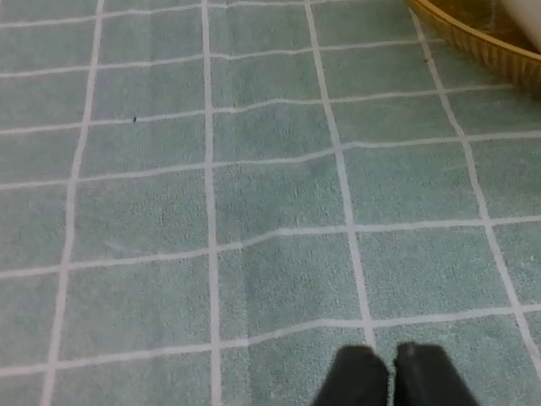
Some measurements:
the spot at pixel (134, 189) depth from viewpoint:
0.33 m
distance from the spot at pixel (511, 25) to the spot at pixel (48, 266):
0.22 m
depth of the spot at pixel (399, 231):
0.30 m
